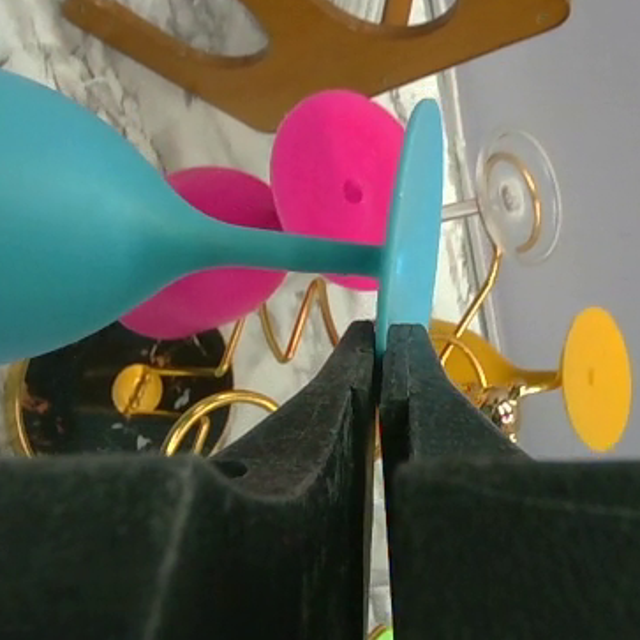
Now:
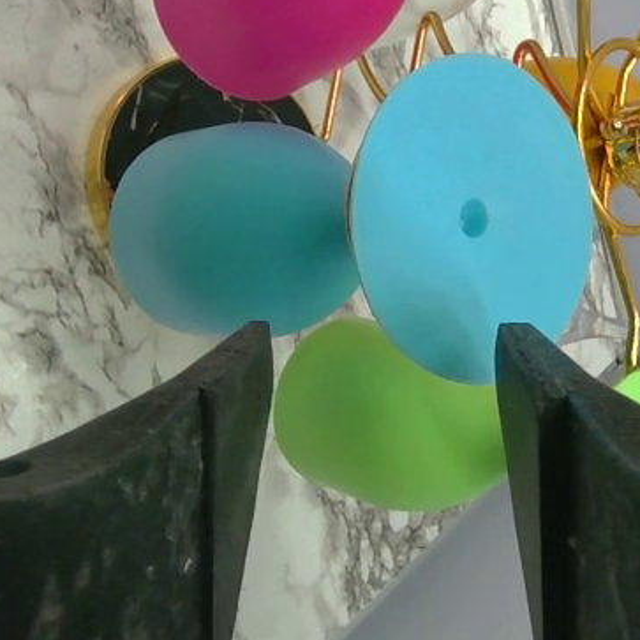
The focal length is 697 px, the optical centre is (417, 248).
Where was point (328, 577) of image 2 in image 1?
out of view
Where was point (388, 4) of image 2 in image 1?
[266, 284]
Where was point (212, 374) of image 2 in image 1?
on the gripper
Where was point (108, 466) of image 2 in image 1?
on the gripper
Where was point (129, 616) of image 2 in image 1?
on the gripper
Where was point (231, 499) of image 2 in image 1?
on the gripper
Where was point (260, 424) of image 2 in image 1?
on the gripper
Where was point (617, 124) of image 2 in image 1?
hidden
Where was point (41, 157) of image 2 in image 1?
out of view
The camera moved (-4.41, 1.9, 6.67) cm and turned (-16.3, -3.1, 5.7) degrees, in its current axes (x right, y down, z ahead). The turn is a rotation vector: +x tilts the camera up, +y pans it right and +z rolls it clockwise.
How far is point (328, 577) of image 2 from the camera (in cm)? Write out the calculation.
Same point in image 1: out of view, so can't triangulate
Depth: about 50.9 cm
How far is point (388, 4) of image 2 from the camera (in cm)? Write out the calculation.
Same point in image 1: (266, 284)
Lens distortion: small
Without the rotation = (266, 284) rotated by (16.3, 3.1, -5.7) degrees = (297, 97)
Parallax in y = 97 - 4 = 93 px
Pixels from centre = 97 - 248 = -151 px
Depth = (focal length * move down - pixels from centre * move ahead) / parallax = (697 * 1.9 - (-151) * 6.67) / 93 = (1324.3 - (-1007.17)) / 93 = 2331.47 / 93 = 25.1 cm
